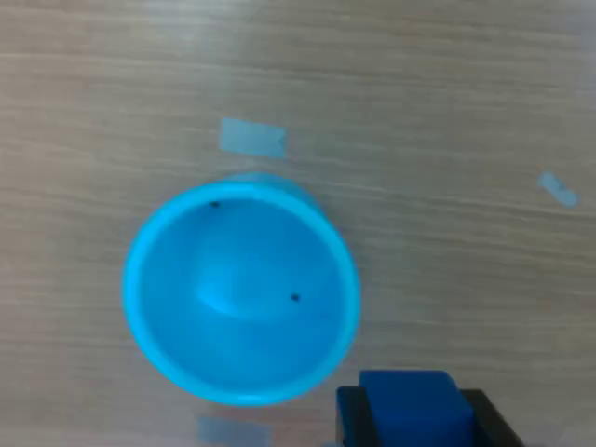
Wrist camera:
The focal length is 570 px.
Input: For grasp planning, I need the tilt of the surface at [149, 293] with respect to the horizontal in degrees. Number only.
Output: 86
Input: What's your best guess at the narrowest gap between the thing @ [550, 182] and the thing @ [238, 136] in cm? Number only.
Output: 13
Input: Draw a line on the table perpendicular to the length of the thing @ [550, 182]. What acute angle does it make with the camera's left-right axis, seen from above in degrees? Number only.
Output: 54
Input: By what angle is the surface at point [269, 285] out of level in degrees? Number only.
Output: 5
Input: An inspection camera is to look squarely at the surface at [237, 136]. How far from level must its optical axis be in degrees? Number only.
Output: 90
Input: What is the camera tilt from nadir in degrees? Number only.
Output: 16
